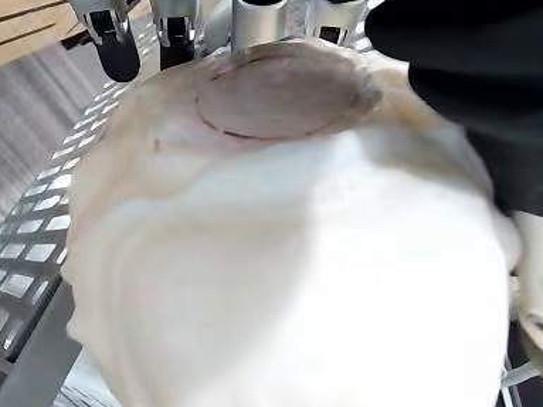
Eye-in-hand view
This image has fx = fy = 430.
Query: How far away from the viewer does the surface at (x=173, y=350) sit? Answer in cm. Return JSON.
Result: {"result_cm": 7}
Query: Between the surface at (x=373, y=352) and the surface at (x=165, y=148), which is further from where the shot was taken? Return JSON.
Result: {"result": "surface at (x=165, y=148)"}
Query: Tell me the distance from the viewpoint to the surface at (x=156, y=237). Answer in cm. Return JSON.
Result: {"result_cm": 8}
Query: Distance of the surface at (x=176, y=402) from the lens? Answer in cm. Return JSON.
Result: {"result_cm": 7}
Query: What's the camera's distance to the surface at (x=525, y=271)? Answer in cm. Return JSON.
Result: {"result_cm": 8}
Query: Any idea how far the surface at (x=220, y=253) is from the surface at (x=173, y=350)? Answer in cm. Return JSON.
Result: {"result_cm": 2}
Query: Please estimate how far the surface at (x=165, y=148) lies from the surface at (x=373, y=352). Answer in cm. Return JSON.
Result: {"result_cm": 6}
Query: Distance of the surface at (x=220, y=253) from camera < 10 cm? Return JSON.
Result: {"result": true}
